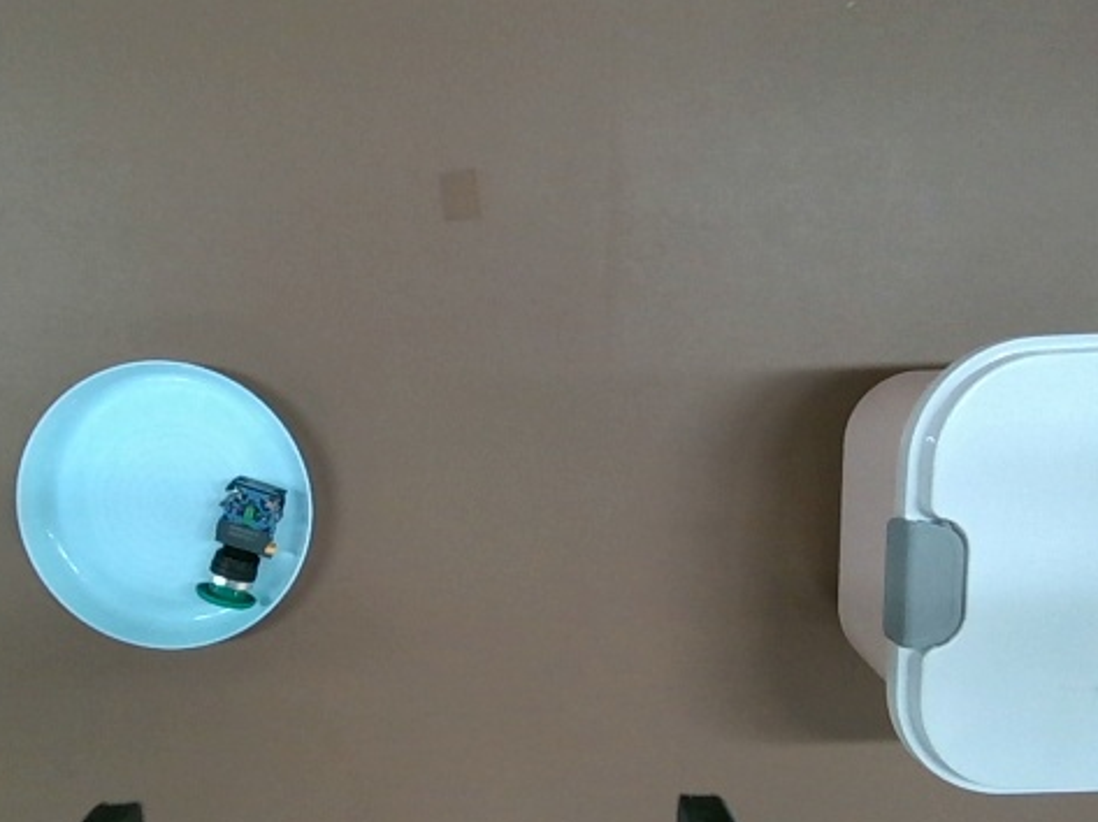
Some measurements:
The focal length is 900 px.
Suppose a robot must pull the blue switch, not push it, so it lines up with the image centre. Which side of the blue switch should the gripper hold, right or left?
=> right
If you covered the right half of this photo with your hand, would most of the blue switch still be visible?
=> yes
